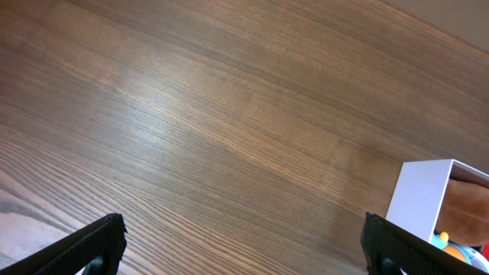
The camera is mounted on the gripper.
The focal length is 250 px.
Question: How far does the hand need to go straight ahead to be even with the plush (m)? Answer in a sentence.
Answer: It's 0.182 meters.

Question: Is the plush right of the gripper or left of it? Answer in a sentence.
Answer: That's right.

